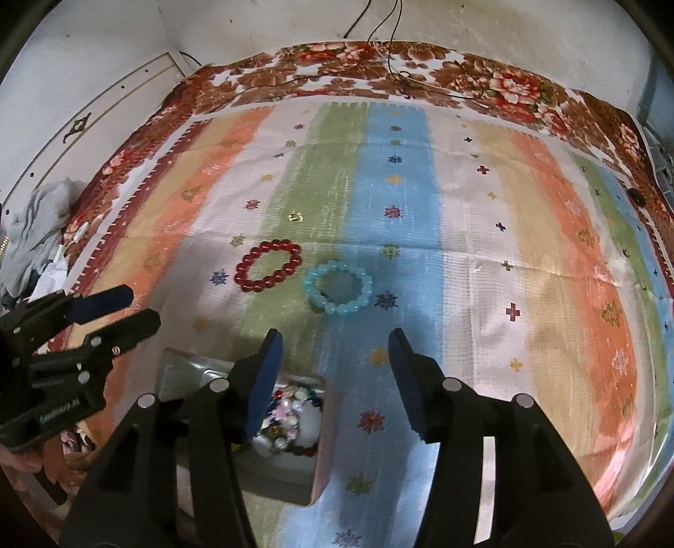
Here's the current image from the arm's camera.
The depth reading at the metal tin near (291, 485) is 162 mm.
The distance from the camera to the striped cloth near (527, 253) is 259 mm.
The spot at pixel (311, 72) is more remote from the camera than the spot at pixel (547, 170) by 268 mm.
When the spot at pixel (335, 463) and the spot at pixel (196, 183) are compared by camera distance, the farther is the spot at pixel (196, 183).
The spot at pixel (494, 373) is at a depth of 197 mm.
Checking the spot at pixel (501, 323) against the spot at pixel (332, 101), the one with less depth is the spot at pixel (501, 323).
